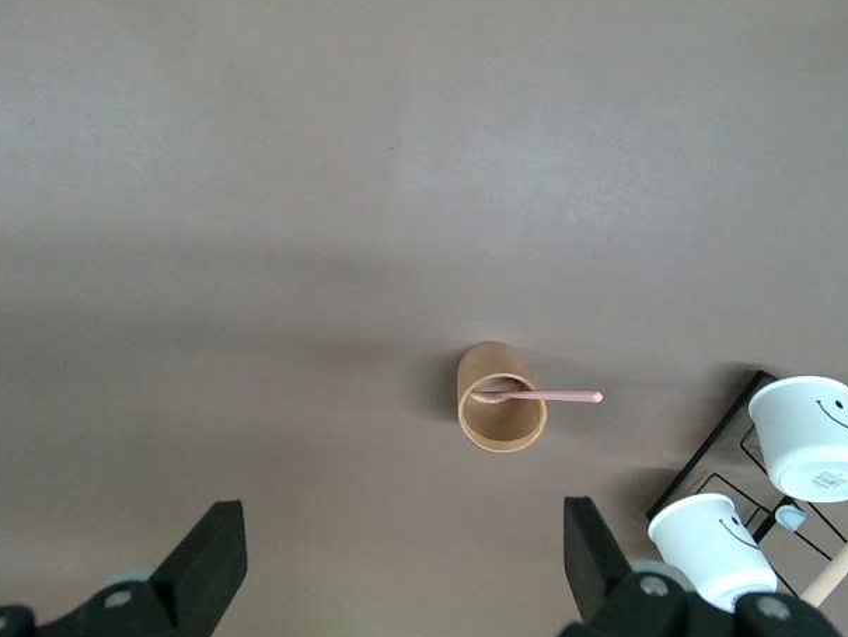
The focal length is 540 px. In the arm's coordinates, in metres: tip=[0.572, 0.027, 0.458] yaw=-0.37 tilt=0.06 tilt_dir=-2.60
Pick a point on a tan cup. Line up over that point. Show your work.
Tan cup: pixel (502, 424)
Where the gripper would land: (443, 292)
Error right in the image: about 0.061 m
Error up in the image: about -0.123 m
Image right, in the arm's axes = (cos(yaw), sin(yaw)) = (cos(-0.37), sin(-0.37)) = (0.932, -0.362)
Image up, in the arm's axes = (-sin(yaw), cos(yaw)) = (0.362, 0.932)
Move = error right * image right + error up * image up = 0.061 * (0.932, -0.362) + (-0.123) * (0.362, 0.932) = (0.012, -0.137) m
New position = tip + move = (0.572, 0.027) + (0.012, -0.137) = (0.584, -0.110) m
Distance to move = sqrt(0.012^2 + (-0.137)^2) = 0.138 m
Lined up before the move (within 0.02 m)? 0.138 >= 0.02, so no
